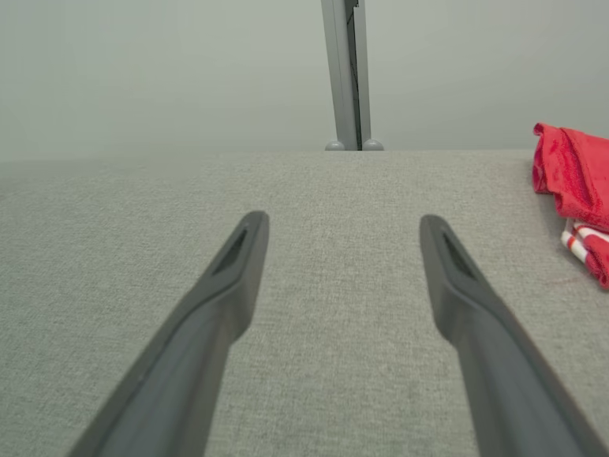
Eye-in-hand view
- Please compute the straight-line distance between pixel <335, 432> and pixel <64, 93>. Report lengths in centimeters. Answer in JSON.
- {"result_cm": 87.7}
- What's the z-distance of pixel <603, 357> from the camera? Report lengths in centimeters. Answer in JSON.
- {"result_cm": 17.5}
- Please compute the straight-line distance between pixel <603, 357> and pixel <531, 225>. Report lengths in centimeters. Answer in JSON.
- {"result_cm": 10.8}
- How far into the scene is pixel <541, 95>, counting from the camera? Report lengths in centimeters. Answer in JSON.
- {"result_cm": 56.5}
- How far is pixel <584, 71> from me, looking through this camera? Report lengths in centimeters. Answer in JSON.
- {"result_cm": 52.7}
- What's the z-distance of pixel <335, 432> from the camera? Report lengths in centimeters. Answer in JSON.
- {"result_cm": 17.4}
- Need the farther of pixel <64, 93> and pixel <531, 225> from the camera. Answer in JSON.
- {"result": "pixel <64, 93>"}
